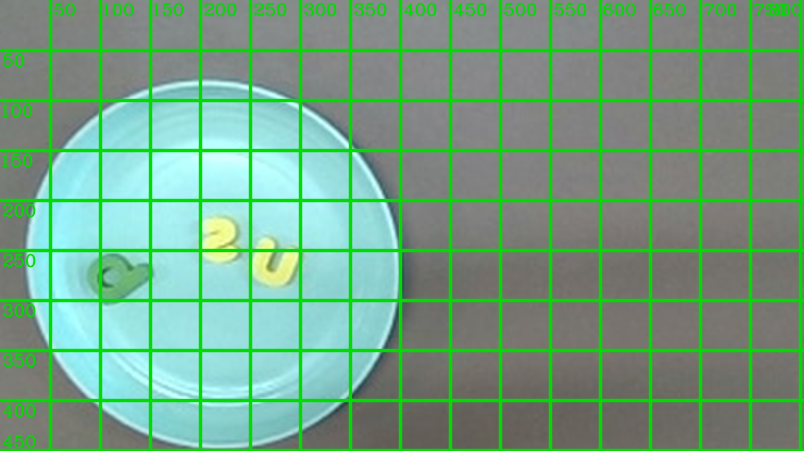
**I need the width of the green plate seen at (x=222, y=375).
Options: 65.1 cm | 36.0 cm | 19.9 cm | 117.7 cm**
19.9 cm

